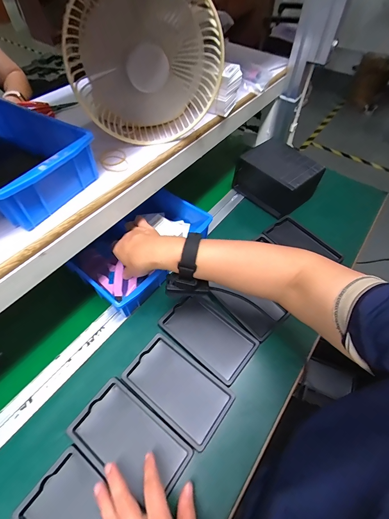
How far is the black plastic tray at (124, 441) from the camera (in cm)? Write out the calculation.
Edge pixels: (91, 402), (170, 482)
Actual size ≈ 16.1 cm
Apparent size = √((170 - 91)² + (482 - 402)²) = 112 px
Focal length ≈ 270 px
Distance = focal length · actual size / apparent size = 270 · 16.1 / 112 = 38.8 cm
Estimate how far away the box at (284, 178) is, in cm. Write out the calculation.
Edge pixels: (241, 155), (309, 198)
Actual size ≈ 20.2 cm
Apparent size = √((309 - 241)² + (198 - 155)²) = 80 px
Distance = focal length · actual size / apparent size = 270 · 20.2 / 80 = 68.2 cm
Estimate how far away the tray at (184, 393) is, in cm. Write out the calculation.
Edge pixels: (139, 355), (217, 424)
Actual size ≈ 16.8 cm
Apparent size = √((217 - 139)² + (424 - 355)²) = 104 px
Distance = focal length · actual size / apparent size = 270 · 16.8 / 104 = 43.6 cm
